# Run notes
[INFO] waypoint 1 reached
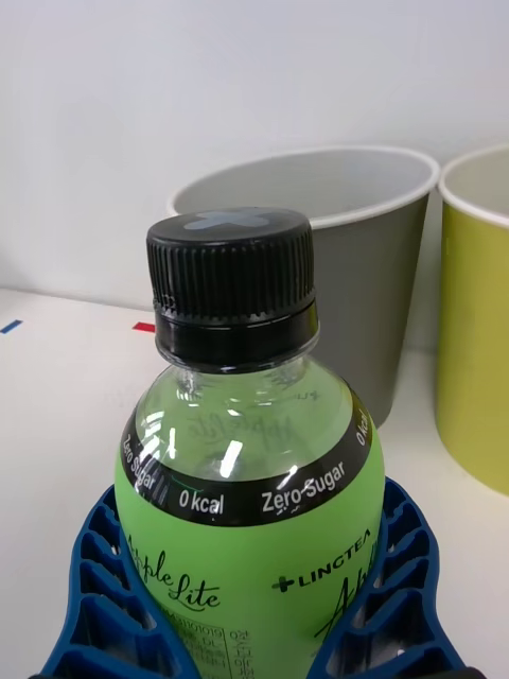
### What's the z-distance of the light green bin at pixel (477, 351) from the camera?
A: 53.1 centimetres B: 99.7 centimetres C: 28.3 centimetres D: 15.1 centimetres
C: 28.3 centimetres

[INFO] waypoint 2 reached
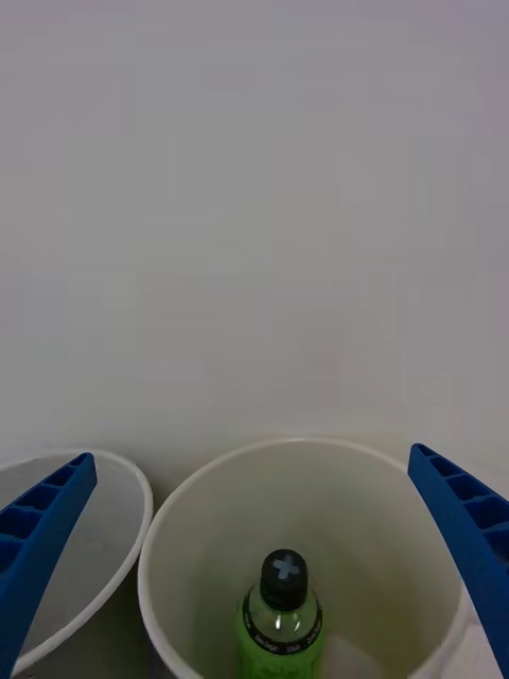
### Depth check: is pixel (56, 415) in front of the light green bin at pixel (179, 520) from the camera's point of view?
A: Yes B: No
B: No

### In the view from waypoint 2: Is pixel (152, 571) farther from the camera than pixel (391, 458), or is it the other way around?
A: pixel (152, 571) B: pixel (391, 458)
B: pixel (391, 458)

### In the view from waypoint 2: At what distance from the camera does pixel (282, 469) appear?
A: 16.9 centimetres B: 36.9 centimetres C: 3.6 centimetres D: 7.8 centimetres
B: 36.9 centimetres

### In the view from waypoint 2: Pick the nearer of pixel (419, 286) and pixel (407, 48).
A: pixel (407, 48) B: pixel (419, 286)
A: pixel (407, 48)

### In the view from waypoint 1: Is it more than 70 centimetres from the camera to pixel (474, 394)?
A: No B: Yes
A: No

